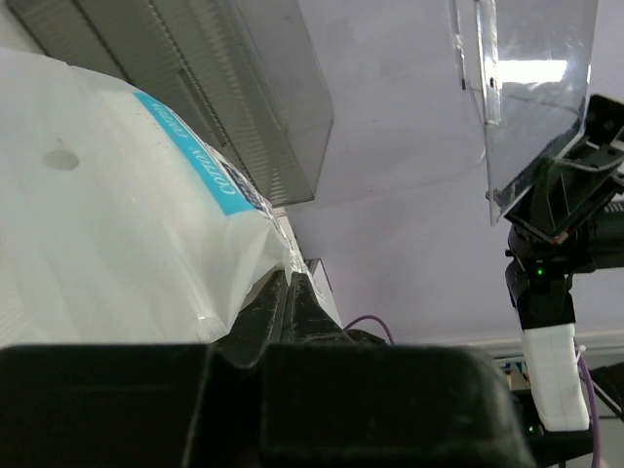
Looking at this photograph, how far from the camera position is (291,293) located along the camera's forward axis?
0.116 metres

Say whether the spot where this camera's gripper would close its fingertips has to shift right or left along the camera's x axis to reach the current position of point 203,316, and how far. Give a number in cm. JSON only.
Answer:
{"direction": "left", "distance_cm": 2.9}

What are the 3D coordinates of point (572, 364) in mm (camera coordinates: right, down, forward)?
(333, 157, 470)

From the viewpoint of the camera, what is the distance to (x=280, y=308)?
0.337 feet

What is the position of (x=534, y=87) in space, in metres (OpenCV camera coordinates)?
(0.143, -0.094, 0.235)

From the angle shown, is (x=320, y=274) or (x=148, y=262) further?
(x=320, y=274)

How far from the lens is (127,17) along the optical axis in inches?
10.62

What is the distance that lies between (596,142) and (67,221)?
17.21 inches

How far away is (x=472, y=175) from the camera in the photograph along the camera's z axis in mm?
705

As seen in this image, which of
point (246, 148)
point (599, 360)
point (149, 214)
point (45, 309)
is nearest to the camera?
point (45, 309)

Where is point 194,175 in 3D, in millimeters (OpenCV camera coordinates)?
(-46, -26, 159)

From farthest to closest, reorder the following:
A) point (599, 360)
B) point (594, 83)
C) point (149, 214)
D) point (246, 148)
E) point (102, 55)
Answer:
point (599, 360)
point (594, 83)
point (246, 148)
point (102, 55)
point (149, 214)

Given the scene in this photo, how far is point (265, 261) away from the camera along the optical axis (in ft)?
0.469

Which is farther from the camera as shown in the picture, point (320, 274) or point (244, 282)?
point (320, 274)

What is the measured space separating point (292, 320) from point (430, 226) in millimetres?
724

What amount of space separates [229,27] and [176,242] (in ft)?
0.673

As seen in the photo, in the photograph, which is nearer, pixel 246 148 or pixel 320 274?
pixel 246 148

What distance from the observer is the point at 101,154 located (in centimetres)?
15.1

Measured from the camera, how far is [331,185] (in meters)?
0.762

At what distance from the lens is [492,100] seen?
0.709ft

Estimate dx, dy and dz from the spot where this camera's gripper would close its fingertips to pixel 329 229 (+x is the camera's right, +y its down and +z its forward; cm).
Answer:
(5.7, -3.4, 66.7)

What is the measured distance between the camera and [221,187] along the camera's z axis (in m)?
0.161

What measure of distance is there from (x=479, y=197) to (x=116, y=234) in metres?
0.710

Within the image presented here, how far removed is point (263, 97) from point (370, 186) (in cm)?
47.2

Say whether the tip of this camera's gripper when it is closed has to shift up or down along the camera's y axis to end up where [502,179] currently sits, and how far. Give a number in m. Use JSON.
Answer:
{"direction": "up", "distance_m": 0.056}

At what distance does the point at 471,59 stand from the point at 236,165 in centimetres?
27.9

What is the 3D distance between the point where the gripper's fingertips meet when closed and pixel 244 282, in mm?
20
